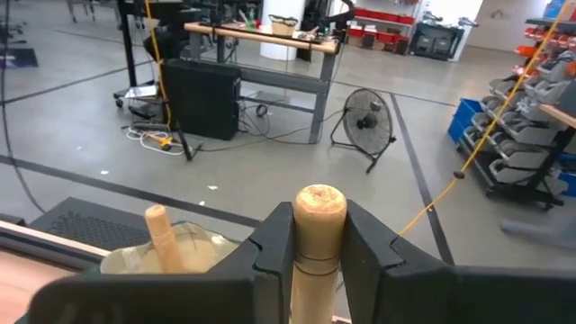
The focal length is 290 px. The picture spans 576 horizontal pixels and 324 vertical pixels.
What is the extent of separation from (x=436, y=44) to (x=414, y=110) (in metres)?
3.587

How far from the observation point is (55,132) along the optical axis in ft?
7.496

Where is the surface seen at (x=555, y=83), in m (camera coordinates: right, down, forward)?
(1.720, -0.515, 1.836)

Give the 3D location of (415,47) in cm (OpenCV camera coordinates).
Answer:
(291.9, -262.9, 650.8)

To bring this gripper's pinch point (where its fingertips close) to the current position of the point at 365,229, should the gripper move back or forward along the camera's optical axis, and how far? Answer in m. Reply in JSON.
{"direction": "back", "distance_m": 0.030}

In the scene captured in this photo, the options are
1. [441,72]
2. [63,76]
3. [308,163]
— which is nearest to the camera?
[308,163]

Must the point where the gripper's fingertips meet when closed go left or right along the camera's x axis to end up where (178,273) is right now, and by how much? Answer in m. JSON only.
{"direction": "left", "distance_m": 0.097}

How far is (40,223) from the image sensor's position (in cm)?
61.9

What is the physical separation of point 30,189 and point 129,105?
3.938 ft

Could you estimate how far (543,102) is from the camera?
1843mm

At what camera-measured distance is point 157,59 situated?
7.052ft

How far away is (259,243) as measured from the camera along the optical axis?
7.0cm

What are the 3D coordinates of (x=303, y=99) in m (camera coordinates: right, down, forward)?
(0.182, -0.650, 2.934)

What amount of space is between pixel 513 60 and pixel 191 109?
7.225 meters

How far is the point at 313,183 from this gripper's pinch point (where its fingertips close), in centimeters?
203.2

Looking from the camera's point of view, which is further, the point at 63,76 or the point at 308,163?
the point at 63,76

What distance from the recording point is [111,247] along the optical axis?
59.0 centimetres

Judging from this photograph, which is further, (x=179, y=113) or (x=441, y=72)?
(x=441, y=72)

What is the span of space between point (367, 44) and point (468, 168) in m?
4.958

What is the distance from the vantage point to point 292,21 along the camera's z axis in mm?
2362

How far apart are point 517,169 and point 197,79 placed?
249.6 centimetres

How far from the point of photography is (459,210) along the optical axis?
207.7 cm

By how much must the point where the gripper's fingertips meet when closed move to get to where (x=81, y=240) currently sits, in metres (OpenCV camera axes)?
(-0.433, 0.140, 0.488)

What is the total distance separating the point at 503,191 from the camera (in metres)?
2.243

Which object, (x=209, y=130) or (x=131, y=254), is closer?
(x=131, y=254)

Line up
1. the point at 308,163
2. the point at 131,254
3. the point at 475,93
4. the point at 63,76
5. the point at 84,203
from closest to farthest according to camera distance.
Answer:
the point at 131,254 → the point at 84,203 → the point at 308,163 → the point at 63,76 → the point at 475,93

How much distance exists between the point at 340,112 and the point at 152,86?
6.645 feet
